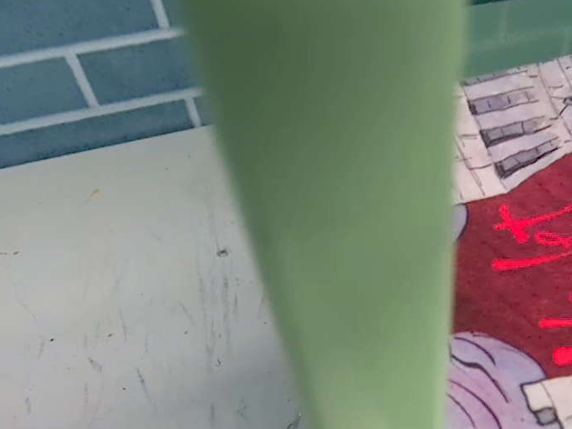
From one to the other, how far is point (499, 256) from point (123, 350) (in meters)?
0.236

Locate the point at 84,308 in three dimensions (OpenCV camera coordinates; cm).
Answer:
(-10.6, 5.2, 34.0)

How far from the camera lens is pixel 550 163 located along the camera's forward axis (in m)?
0.143

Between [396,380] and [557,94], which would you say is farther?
[557,94]

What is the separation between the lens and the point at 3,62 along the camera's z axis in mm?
440

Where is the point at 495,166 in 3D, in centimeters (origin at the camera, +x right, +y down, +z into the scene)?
(5.5, -1.2, 14.5)

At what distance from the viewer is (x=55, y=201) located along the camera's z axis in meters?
0.413

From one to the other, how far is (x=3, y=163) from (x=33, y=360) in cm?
19.7

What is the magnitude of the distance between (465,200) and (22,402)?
0.252 meters

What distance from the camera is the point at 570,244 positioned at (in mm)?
126

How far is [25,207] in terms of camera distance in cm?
41.4

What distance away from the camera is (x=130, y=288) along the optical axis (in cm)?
34.5

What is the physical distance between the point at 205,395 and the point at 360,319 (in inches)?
10.07

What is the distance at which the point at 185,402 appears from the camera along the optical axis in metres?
0.281

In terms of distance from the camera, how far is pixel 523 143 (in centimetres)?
14.8

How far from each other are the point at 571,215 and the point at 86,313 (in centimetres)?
27.6

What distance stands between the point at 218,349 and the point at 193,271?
0.058m

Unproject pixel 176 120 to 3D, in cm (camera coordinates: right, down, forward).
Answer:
(-7.5, -5.9, 47.8)

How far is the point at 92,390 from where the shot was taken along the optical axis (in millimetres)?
298
